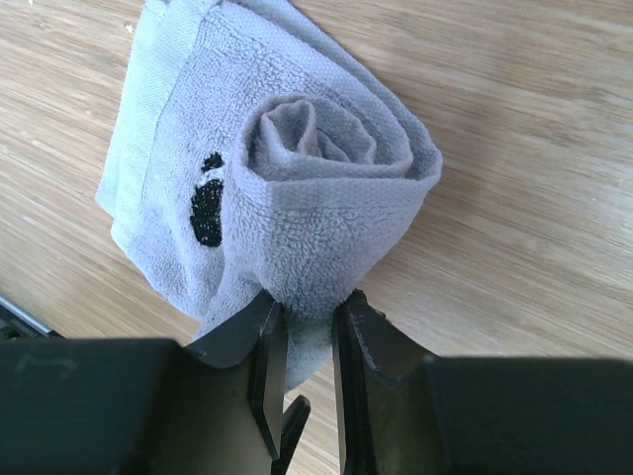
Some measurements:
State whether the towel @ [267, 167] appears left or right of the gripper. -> Left.
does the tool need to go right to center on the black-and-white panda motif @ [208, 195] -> Nope.
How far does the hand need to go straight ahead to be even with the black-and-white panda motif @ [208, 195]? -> 3.4 cm.
